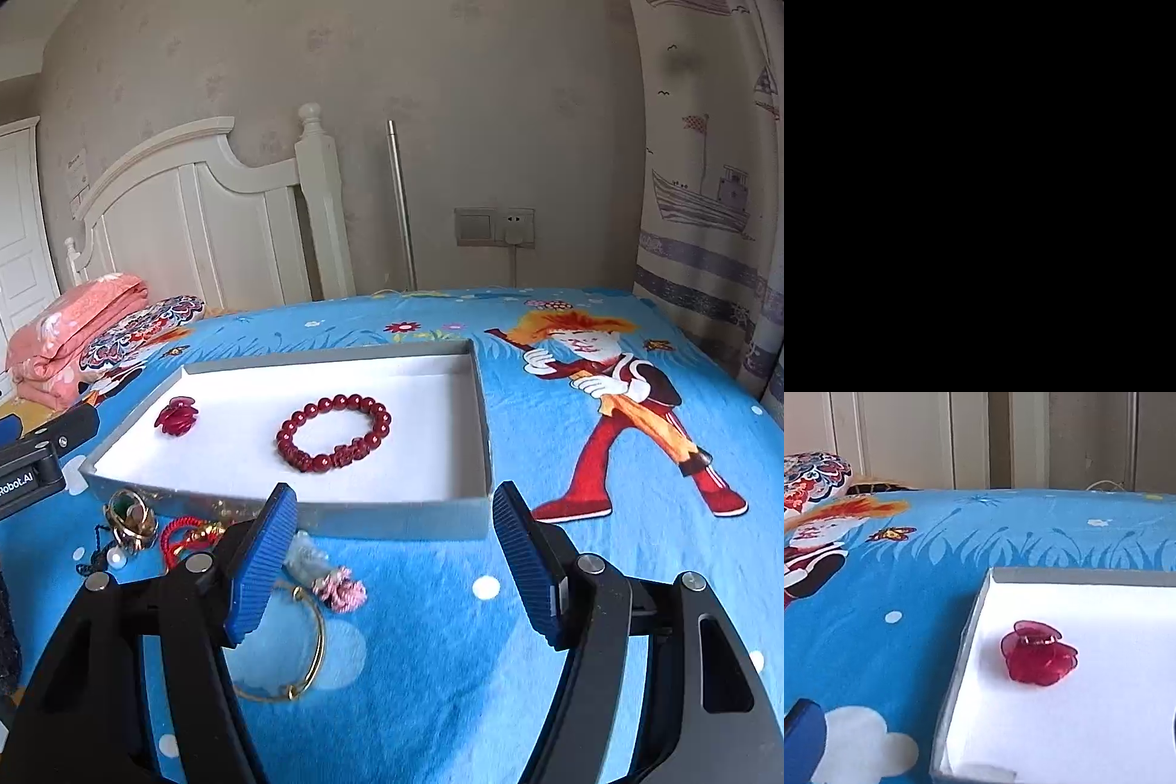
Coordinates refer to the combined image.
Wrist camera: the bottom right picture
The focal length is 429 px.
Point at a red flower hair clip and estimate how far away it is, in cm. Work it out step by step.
Location: (1037, 660)
Edges: (1010, 631), (1059, 680)
Span in the image = √((1059 − 1010)² + (680 − 631)²) = 69 px
Real span ≈ 4.1 cm
Depth = focal length × real span ÷ span in the image = 429 × 4.1 ÷ 69 = 25.5 cm
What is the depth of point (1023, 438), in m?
0.800
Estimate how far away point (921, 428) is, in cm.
87.6
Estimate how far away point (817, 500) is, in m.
0.650
